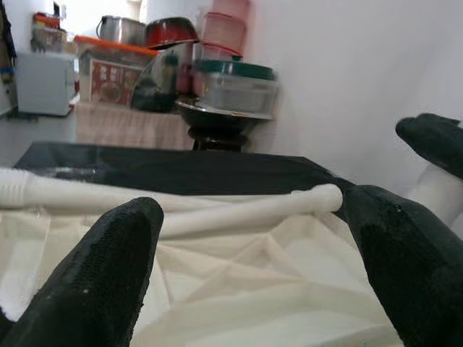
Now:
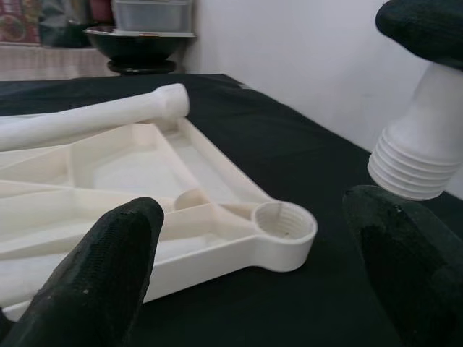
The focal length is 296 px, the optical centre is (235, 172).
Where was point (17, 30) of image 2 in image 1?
[114, 95]
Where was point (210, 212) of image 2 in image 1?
hidden
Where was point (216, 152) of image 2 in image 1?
hidden
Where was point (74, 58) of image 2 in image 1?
[154, 121]
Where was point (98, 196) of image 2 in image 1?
[334, 294]
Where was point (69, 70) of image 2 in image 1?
[147, 130]
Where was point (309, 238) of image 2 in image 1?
out of view
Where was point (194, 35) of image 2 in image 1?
[272, 117]
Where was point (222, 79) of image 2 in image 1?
[309, 164]
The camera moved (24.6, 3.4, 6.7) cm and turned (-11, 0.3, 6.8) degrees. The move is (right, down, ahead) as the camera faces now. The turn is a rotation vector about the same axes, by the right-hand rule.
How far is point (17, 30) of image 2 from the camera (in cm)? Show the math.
Match in image 1: (114, 95)
Lens distortion: small
With the camera's turn undone = (114, 95) rotated by (11, -0.3, -6.8) degrees = (92, 47)
Shift in x = 92 - 17 = 75 px
Pixels from centre = 92 - 235 = -143 px
Depth = (focal length · move right - pixels from centre · move ahead) / shift = (296 · 24.6 - (-143) · 6.7) / 75 = (7281.6 - (-958.1)) / 75 = 8239.7 / 75 = 109.9 cm
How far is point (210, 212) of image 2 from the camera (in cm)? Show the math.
Match in image 1: hidden, so can't triangulate
Estimated depth ≈ 25.7 cm
